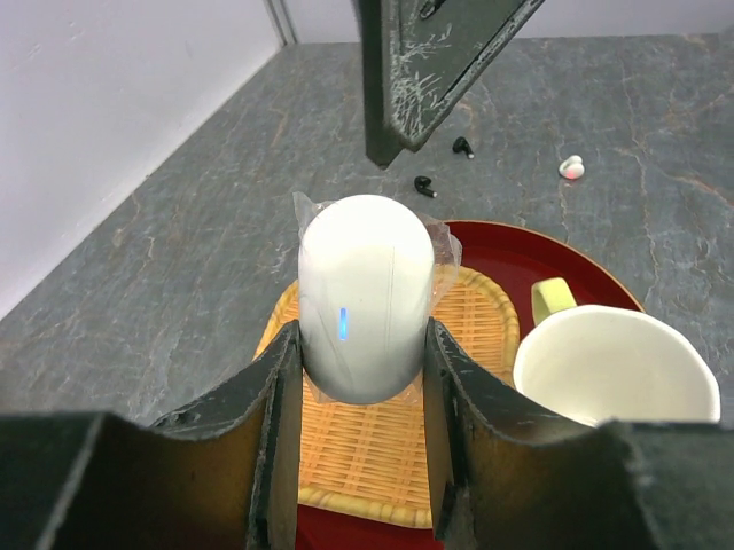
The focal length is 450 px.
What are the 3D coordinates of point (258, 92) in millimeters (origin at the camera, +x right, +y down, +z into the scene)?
(-188, -301, 731)

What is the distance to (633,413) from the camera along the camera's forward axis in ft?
0.757

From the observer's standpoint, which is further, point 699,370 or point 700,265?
point 700,265

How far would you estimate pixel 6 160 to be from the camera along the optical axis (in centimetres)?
52.1

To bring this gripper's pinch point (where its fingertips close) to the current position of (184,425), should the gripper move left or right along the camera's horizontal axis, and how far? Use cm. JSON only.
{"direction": "left", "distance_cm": 2.8}

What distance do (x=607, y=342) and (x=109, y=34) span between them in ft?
2.270

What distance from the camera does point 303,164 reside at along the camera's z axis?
1.874 ft

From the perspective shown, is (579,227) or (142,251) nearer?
(579,227)

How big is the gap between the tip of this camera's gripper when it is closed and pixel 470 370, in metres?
0.051

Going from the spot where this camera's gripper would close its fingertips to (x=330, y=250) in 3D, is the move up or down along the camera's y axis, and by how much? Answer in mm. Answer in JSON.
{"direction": "up", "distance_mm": 26}

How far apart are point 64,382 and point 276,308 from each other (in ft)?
0.778

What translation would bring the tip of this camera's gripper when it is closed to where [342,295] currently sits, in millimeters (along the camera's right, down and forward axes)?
(-7, -14, -27)

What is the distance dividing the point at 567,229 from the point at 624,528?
40.7 centimetres

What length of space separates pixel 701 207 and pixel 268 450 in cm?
44.6

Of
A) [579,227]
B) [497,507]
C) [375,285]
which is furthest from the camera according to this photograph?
[579,227]

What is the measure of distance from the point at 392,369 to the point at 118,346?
41.0cm

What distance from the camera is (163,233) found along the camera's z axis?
0.548 metres

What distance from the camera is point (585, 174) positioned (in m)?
0.447

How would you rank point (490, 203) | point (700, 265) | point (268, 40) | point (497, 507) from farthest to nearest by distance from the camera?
1. point (268, 40)
2. point (490, 203)
3. point (700, 265)
4. point (497, 507)

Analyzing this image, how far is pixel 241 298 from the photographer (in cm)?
44.8

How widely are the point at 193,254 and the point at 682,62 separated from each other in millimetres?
613

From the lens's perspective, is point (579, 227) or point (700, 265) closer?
point (700, 265)

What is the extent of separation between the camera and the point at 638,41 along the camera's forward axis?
0.573 m

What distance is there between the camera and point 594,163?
453 mm

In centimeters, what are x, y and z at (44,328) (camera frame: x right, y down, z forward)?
(-36.3, 5.7, 49.0)

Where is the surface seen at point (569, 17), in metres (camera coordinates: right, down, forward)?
(0.278, -0.367, 0.631)

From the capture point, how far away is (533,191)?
17.64 inches
